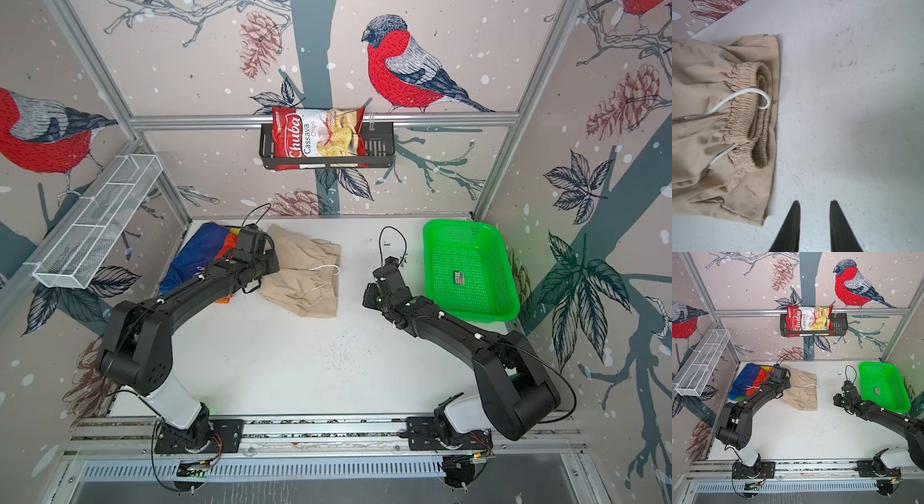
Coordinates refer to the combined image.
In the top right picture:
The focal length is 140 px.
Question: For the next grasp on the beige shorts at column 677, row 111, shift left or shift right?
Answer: Left.

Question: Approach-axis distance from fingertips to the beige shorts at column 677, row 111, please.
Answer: 15.4 cm.

